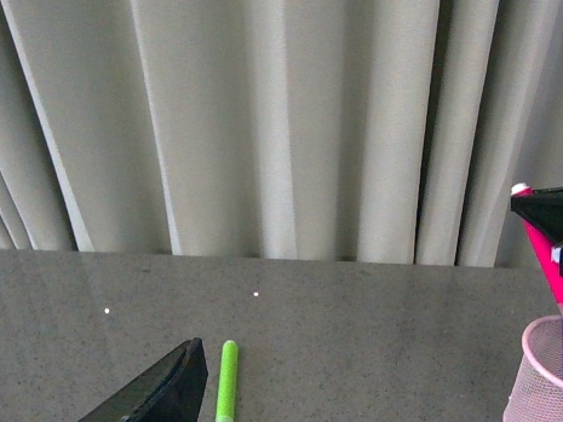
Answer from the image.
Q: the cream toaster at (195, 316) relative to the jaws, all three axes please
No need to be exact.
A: This photo doesn't show any cream toaster.
